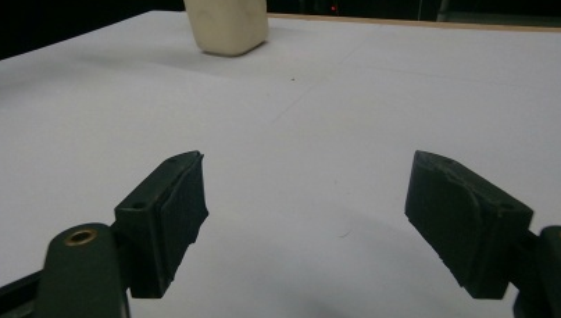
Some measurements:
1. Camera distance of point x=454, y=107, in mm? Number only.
241
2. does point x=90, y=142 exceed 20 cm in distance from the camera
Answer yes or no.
yes
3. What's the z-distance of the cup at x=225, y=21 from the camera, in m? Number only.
0.349
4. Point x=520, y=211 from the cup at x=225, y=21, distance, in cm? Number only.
35.0
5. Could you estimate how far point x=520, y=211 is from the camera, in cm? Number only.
6.6
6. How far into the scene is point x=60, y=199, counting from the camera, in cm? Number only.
20.2
